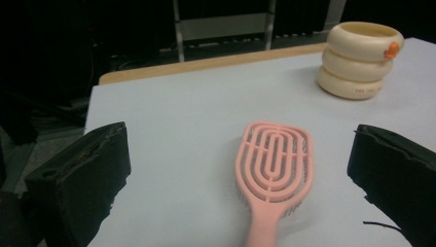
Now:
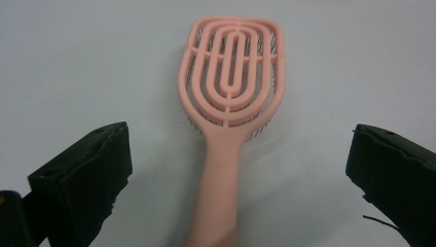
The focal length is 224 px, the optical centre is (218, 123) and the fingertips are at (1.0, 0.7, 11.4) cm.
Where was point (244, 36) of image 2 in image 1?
[282, 138]
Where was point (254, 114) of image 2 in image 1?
[289, 195]
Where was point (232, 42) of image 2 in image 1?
[274, 141]
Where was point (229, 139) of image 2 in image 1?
[270, 211]
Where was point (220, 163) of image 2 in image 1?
[262, 228]
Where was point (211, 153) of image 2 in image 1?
[255, 220]
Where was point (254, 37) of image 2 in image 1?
[290, 139]
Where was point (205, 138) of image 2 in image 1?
[251, 208]
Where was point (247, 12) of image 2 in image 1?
[284, 120]
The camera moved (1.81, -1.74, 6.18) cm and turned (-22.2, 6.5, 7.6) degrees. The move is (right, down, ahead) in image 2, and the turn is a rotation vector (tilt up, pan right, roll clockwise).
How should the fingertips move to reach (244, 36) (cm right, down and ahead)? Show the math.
Match in image 1: (282, 138)
Lens distortion: small
Without the rotation = (282, 138) rotated by (22.2, -6.5, -7.6) degrees = (253, 42)
Disparity in x = 253 - 244 = 9 px, too small to triangulate
Depth by eye ≈ 17.6 cm
Right of the camera = (x - centre x) · depth / focal length = (244 - 218) · 17.6 / 224 = 2.0 cm
Down from the camera = (y - centre y) · depth / focal length = (36 - 123) · 17.6 / 224 = -6.8 cm
Offset = (right, down, depth) - fingertips = (2.0, -6.8, 17.6) - (1.0, 0.7, 11.4) = (1.0, -7.5, 6.2) cm
Would closing now pinch that exact spot? no
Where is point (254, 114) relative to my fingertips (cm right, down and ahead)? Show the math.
Match in image 1: (289, 195)
Lens distortion: small
Without the rotation = (289, 195) rotated by (22.2, -6.5, -7.6) degrees = (262, 98)
Disparity in y = 98 - 114 = -16 px
Pixels from centre = 98 - 123 = -25 px
Depth = (focal length · move down - pixels from centre · move ahead) / disparity = (224 · (-1.74) - (-25) · 6.18) / (-16) = (-389.76 - (-154.5)) / (-16) = -235.26 / (-16) = 14.7 cm
Right of the camera = (x - centre x) · depth / focal length = (254 - 218) · 14.7 / 224 = 2.4 cm
Down from the camera = (y - centre y) · depth / focal length = (114 - 123) · 14.7 / 224 = -0.6 cm
Offset = (right, down, depth) - fingertips = (2.4, -0.6, 14.7) - (1.0, 0.7, 11.4) = (1.4, -1.3, 3.3) cm
Would closing now pinch that exact spot? no
